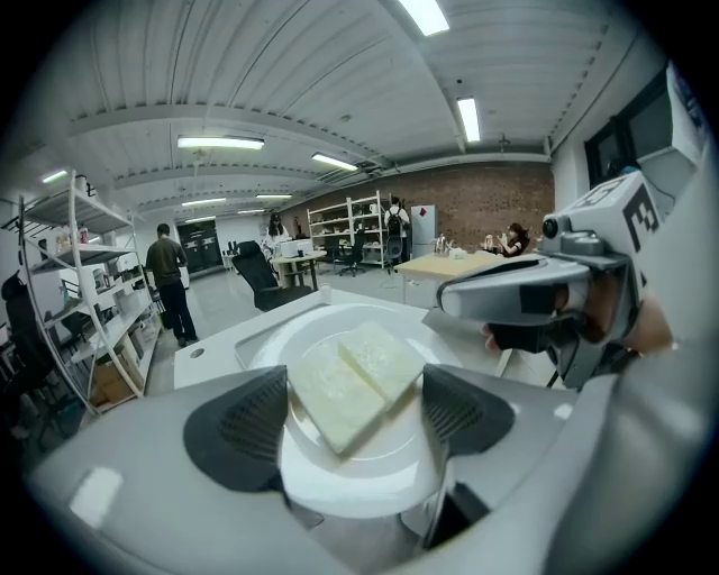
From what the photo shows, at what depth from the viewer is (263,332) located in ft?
1.41

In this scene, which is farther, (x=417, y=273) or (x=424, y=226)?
(x=424, y=226)

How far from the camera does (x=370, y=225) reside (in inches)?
152.82

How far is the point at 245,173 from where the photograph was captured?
250.9 cm

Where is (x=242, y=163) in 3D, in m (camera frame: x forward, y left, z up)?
(2.310, 2.115, 2.252)

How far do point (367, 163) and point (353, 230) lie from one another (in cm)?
155.1

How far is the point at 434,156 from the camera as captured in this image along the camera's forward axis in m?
2.69

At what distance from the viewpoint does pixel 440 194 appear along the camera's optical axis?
2.91 m

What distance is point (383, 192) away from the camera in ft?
11.79

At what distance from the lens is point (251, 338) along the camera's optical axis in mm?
402

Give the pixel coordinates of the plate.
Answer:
(337, 482)

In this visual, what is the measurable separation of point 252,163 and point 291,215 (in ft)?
8.64

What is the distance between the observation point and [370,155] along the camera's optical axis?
2.70 metres

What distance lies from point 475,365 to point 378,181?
400.3 centimetres

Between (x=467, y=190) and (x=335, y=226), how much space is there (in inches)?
126.57

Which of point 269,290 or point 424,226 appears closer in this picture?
point 269,290

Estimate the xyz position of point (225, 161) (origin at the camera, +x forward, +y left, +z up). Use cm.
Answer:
(203.0, 226.4, 214.5)

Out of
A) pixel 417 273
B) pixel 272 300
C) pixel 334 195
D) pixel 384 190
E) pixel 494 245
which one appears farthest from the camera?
pixel 334 195
